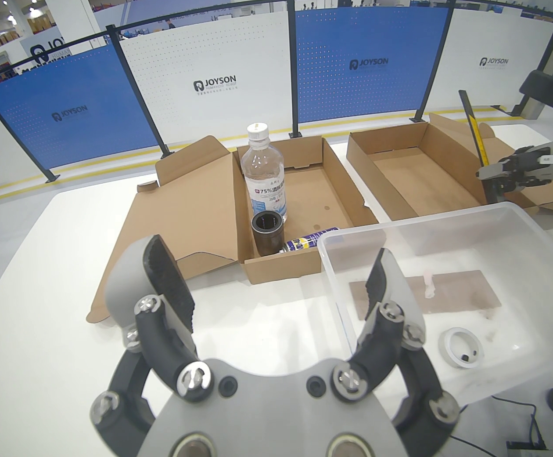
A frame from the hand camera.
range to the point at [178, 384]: 6 cm.
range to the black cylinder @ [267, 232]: 32 cm.
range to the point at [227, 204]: 37 cm.
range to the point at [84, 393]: 25 cm.
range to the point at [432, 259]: 34 cm.
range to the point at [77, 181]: 220 cm.
